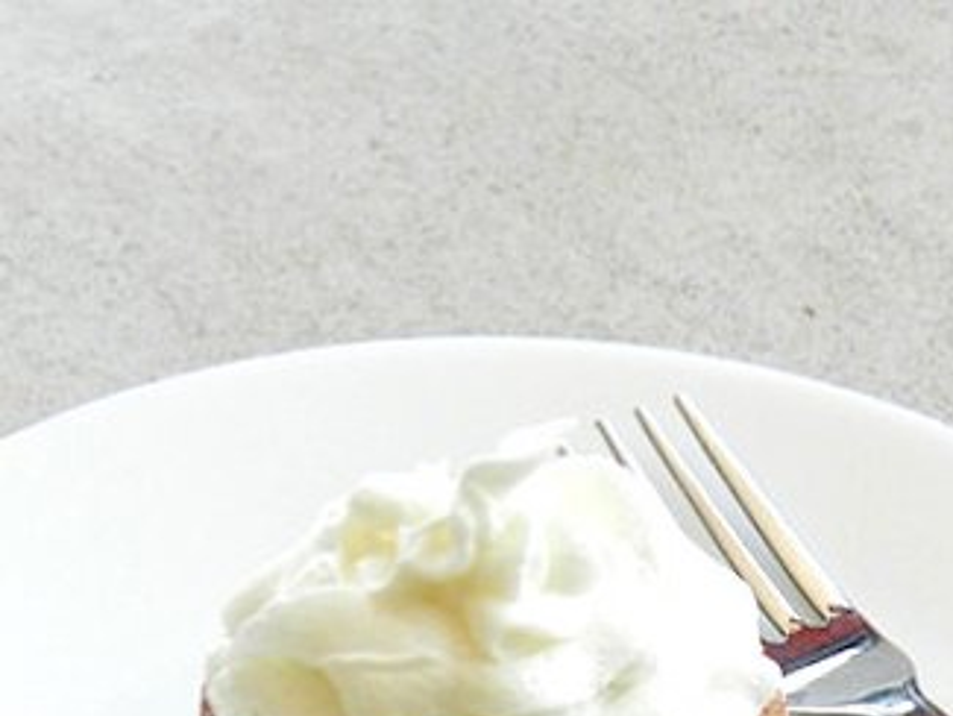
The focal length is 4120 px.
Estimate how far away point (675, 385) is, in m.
0.551
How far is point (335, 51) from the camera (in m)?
0.691
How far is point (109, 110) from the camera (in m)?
0.675
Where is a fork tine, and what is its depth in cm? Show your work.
Pixel: (716, 526)
Edges: (634, 412), (793, 626)
Apparent size = sqrt((793 - 634)^2 + (626 - 412)^2) = 267 px
True size: about 3.5 cm
Depth = focal length * true size / apparent size = 4120 * 3.5 / 267 = 54.0 cm
